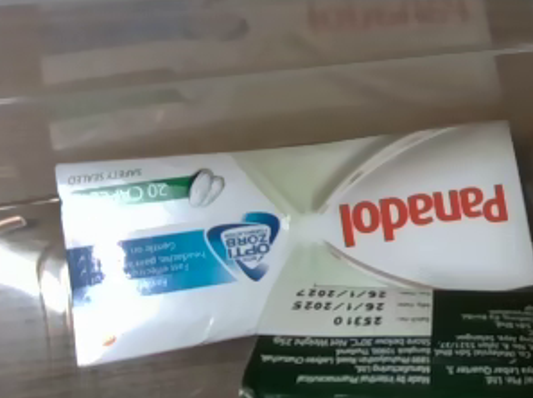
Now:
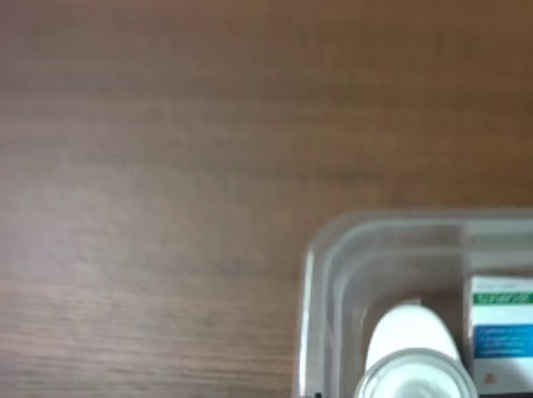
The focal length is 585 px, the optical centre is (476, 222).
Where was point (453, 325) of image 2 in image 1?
hidden
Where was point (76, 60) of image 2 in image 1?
out of view
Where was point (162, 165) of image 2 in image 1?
out of view
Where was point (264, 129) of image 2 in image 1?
out of view
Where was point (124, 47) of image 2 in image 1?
out of view
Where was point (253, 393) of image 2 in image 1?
out of view
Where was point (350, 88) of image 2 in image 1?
out of view
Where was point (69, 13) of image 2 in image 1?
out of view
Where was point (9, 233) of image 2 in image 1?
out of view
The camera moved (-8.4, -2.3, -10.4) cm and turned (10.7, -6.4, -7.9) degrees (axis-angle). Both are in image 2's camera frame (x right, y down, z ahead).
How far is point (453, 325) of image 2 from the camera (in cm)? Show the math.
In image 1: hidden, so can't triangulate
Depth by eye: about 28.3 cm
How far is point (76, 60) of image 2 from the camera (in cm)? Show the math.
In image 1: out of view, so can't triangulate
Depth by eye: about 29.8 cm
